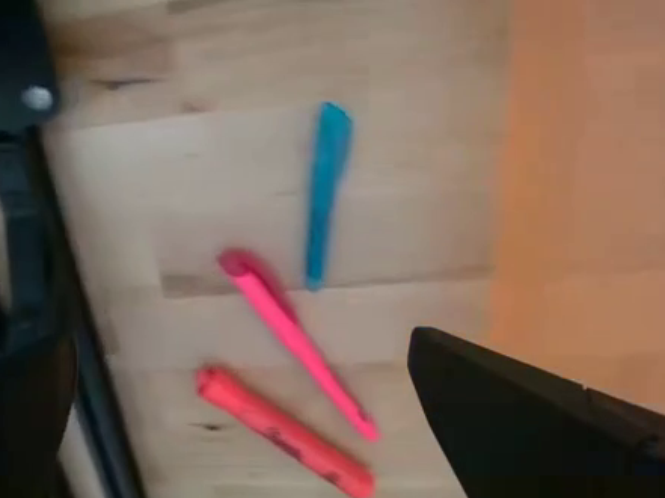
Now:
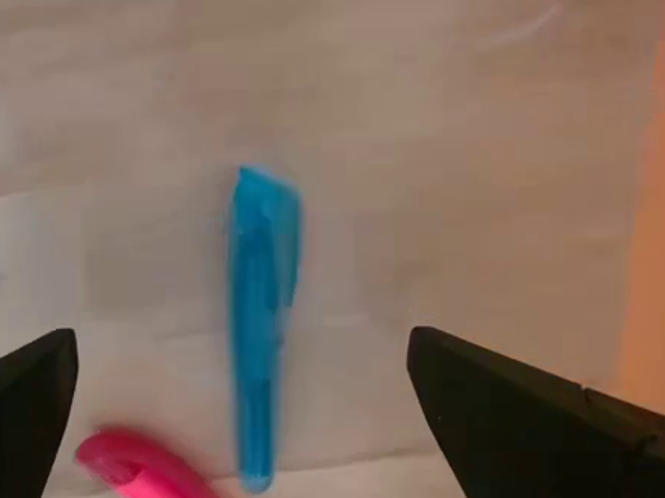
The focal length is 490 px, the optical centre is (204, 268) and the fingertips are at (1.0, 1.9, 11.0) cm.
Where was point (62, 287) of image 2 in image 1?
[222, 163]
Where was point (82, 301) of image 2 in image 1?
[231, 171]
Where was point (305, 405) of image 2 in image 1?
[343, 242]
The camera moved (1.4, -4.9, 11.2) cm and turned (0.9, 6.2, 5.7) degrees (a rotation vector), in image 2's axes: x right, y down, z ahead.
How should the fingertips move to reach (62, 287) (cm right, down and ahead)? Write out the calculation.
In image 1: (222, 163)
Lens distortion: small
Corrected for the turn = (222, 163) rotated by (-0.9, -6.2, -5.7) degrees = (159, 172)
Disparity in y = 172 - 287 = -115 px
Pixels from centre = 172 - 268 = -96 px
Depth = (focal length * move down - pixels from centre * move ahead) / disparity = (490 * (-4.9) - (-96) * 11.2) / (-115) = (-2401 - (-1075.2)) / (-115) = -1325.8 / (-115) = 11.5 cm
Right of the camera = (x - centre x) * depth / focal length = (62 - 204) * 11.5 / 490 = -3.3 cm
Down from the camera = (y - centre y) * depth / focal length = (287 - 268) * 11.5 / 490 = 0.4 cm
From the fingertips = (right, down, depth) - fingertips = (-3.3, 0.4, 11.5) - (1.0, 1.9, 11.0) = (-4.3, -1.5, 0.5) cm
Between the fingers? maybe
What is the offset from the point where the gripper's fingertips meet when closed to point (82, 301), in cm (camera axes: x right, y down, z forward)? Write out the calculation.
In image 1: (231, 171)
Lens distortion: small
Corrected for the turn = (231, 171) rotated by (-0.9, -6.2, -5.7) degrees = (169, 179)
Disparity in y = 179 - 301 = -122 px
Pixels from centre = 179 - 268 = -89 px
Depth = (focal length * move down - pixels from centre * move ahead) / disparity = (490 * (-4.9) - (-89) * 11.2) / (-122) = (-2401 - (-996.8)) / (-122) = -1404.2 / (-122) = 11.5 cm
Right of the camera = (x - centre x) * depth / focal length = (82 - 204) * 11.5 / 490 = -2.9 cm
Down from the camera = (y - centre y) * depth / focal length = (301 - 268) * 11.5 / 490 = 0.8 cm
From the fingertips = (right, down, depth) - fingertips = (-2.9, 0.8, 11.5) - (1.0, 1.9, 11.0) = (-3.9, -1.1, 0.5) cm
Between the fingers? maybe
